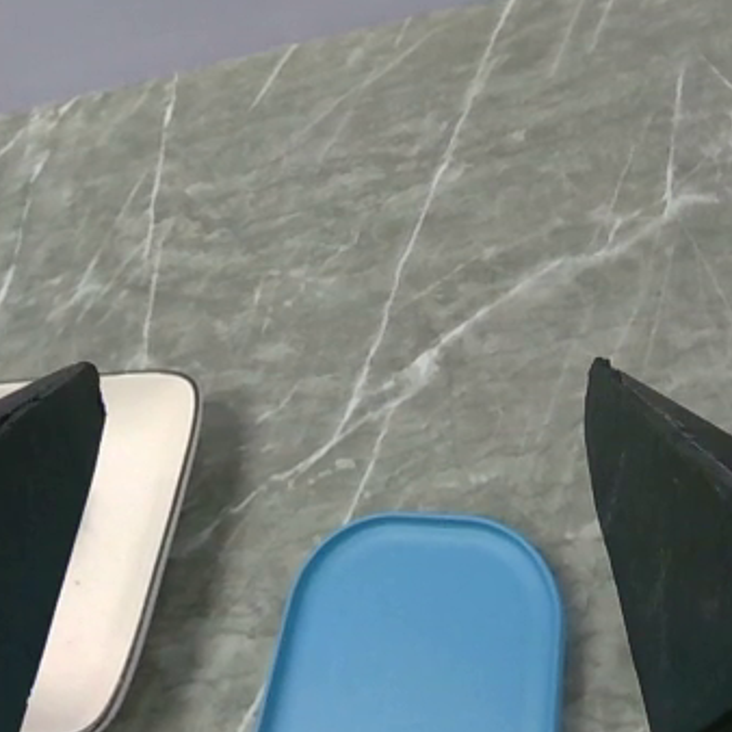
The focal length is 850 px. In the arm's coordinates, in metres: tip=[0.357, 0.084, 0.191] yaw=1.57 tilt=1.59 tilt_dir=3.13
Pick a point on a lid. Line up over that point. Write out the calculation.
Lid: pixel (416, 655)
Where the gripper would land: (542, 676)
Error right in the picture ≈ -0.042 m
Error up in the picture ≈ 0.012 m
Picture right, in the arm's axes = (cos(yaw), sin(yaw)) = (cos(1.57), sin(1.57)) = (0.001, 1.000)
Picture up, in the arm's axes = (-sin(yaw), cos(yaw)) = (-1.000, 0.001)
Move = error right · picture right + error up · picture up = -0.042 · (0.001, 1.000) + 0.012 · (-1.000, 0.001) = (-0.012, -0.042) m
Target = tip + move = (0.357, 0.084) + (-0.012, -0.042) = (0.345, 0.042) m
Length of the move = √((-0.012)² + (-0.042)²) = 0.044 m
Lined up already (within 0.02 m)? 0.044 ≥ 0.02, so no
